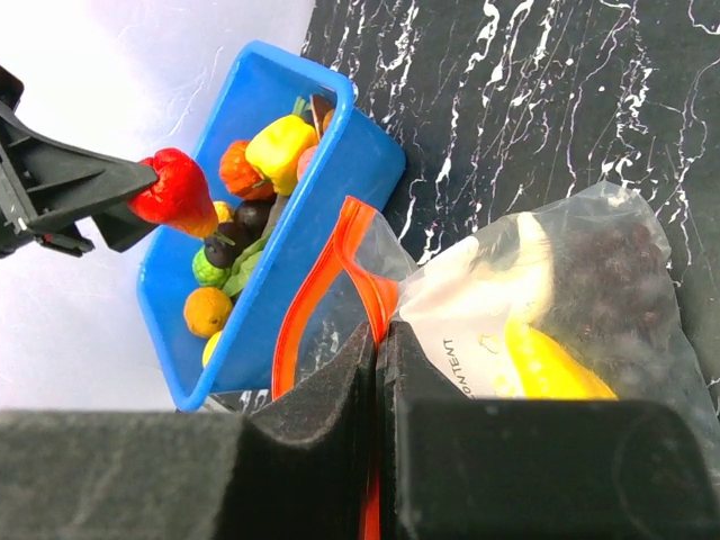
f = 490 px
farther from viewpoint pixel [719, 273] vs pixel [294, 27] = pixel [294, 27]
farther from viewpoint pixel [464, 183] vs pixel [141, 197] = pixel [464, 183]
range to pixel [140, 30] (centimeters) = 71
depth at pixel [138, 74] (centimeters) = 71
